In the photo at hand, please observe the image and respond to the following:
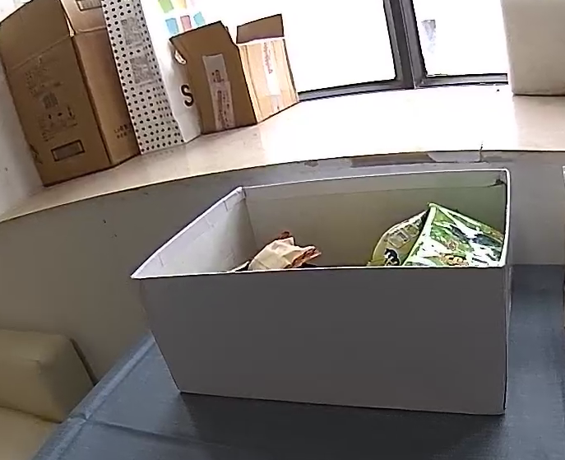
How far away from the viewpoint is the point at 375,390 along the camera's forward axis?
350mm

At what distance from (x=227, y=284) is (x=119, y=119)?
0.707 metres

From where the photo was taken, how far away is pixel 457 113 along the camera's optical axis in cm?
69.3

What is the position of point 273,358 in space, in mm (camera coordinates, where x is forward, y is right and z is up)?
(374, -7, -96)

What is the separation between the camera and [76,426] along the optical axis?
427mm

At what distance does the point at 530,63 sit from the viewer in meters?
0.744

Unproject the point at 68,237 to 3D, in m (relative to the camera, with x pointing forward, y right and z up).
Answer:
(0.798, -0.356, 0.004)

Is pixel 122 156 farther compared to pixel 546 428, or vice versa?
pixel 122 156

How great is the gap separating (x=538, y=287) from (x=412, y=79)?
2.191 ft

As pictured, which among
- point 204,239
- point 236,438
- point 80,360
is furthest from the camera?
point 80,360

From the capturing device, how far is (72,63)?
87.5 cm

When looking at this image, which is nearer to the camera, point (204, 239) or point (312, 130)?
point (204, 239)

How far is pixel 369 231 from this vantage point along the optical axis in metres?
0.523

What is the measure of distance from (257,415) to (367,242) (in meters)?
0.225

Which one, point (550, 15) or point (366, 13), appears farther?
point (366, 13)

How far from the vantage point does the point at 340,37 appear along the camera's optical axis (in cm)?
107.2

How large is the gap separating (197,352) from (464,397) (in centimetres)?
21.4

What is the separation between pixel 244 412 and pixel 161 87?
2.308 feet

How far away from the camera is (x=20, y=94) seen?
0.957 meters

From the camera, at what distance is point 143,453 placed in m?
0.371

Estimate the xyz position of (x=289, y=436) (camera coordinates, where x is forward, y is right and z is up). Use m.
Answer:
(0.351, 0.003, -0.151)

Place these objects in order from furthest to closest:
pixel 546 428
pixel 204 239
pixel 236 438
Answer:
pixel 204 239 → pixel 236 438 → pixel 546 428

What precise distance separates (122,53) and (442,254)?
0.789 meters
